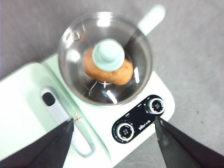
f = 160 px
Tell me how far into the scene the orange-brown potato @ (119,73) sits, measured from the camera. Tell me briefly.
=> Roughly 10.6 in from the viewpoint.
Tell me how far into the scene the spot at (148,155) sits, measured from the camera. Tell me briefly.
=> About 15.0 in from the camera.
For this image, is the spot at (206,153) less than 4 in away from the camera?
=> yes
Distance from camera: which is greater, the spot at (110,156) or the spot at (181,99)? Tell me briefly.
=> the spot at (181,99)
